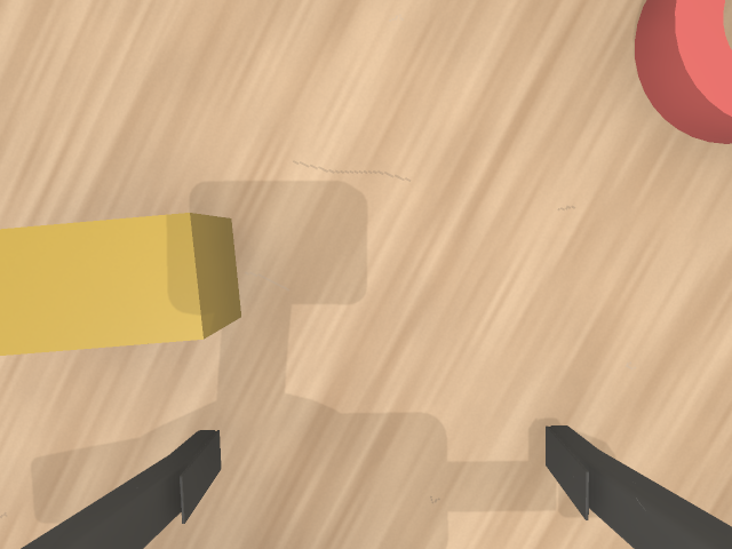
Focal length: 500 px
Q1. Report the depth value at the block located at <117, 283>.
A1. Roughly 11.5 cm.

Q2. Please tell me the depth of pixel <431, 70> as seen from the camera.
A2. Roughly 14.2 cm.

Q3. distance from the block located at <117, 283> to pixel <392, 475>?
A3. Roughly 9.5 cm.

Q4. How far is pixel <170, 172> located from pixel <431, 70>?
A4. Roughly 8.1 cm.

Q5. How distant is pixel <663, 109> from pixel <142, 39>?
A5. Roughly 14.9 cm.

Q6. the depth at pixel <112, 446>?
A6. Roughly 15.2 cm.

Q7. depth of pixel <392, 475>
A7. Roughly 15.1 cm.

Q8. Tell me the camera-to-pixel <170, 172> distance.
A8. Roughly 14.6 cm.

